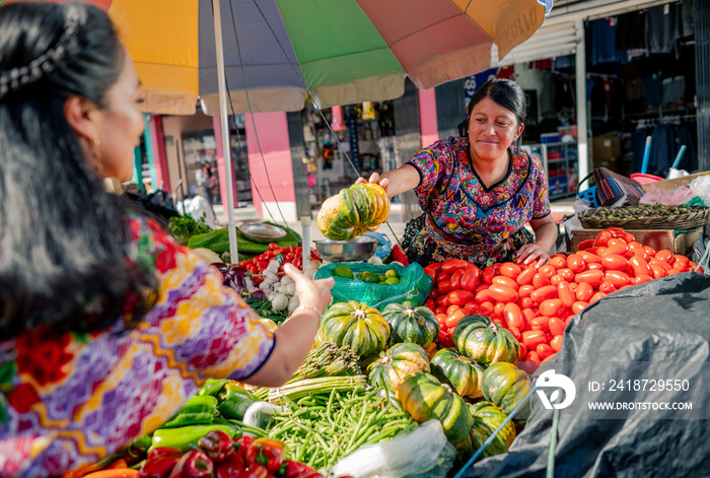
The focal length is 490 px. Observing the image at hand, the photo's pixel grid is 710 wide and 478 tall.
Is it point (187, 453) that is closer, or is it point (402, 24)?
point (187, 453)

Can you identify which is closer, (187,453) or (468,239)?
(187,453)

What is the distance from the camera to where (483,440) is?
206 centimetres

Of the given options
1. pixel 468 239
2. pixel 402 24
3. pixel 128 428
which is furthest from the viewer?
pixel 402 24

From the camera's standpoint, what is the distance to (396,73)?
4.69 meters

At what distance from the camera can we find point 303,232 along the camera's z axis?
3094mm

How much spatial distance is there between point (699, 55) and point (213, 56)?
274 inches

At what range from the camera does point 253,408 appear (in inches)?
81.4

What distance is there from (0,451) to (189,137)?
1588cm

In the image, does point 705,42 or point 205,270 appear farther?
point 705,42

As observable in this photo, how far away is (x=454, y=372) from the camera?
2297 millimetres

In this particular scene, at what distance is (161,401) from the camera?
3.59 ft

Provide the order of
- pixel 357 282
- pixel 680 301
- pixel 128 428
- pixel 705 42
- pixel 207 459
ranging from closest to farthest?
pixel 128 428, pixel 207 459, pixel 680 301, pixel 357 282, pixel 705 42

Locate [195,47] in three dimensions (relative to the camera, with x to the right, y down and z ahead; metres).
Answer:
(-1.57, -1.88, 4.84)

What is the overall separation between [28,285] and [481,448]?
1652 millimetres

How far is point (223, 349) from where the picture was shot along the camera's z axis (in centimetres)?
111

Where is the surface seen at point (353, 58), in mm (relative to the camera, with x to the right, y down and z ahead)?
(-15, -1730, 4723)

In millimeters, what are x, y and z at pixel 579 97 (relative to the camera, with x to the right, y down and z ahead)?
(3957, -2483, 8680)

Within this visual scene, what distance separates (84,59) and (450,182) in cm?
261

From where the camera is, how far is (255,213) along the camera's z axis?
13.9 m

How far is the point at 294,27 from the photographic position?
467 cm

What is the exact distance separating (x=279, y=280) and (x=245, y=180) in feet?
38.8

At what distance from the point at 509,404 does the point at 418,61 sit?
10.1ft
